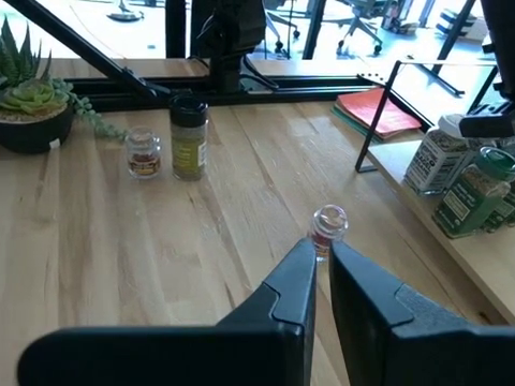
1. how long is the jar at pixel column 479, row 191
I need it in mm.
Best guess, 113 mm.
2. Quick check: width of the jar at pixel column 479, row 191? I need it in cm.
About 5.0 cm, judging by the image.
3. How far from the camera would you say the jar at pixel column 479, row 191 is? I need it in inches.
About 14.8 in from the camera.
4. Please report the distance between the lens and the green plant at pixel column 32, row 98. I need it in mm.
About 411 mm from the camera.
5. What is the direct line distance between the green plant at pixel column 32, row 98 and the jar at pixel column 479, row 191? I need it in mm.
Roughly 525 mm in a straight line.
